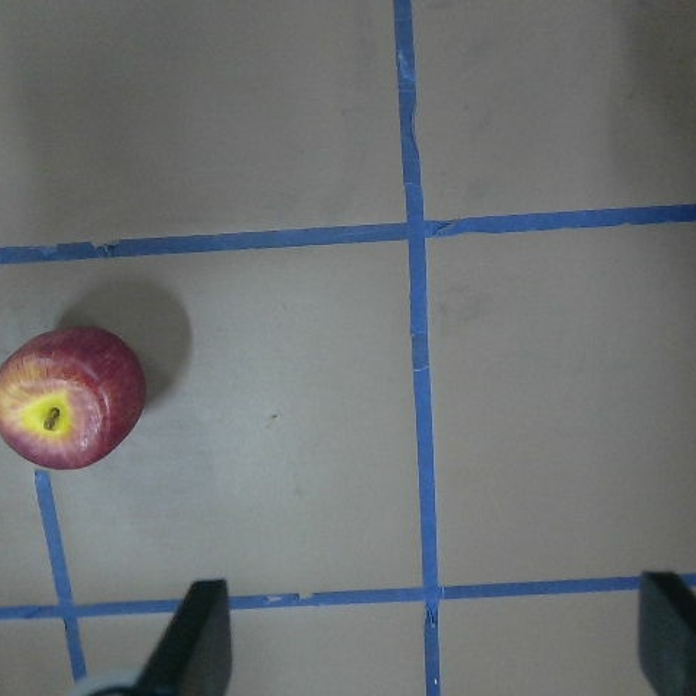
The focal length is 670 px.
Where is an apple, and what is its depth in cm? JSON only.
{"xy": [68, 392], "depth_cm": 35.2}
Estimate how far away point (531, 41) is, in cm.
36.7
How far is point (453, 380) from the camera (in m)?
0.414
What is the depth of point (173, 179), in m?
0.386
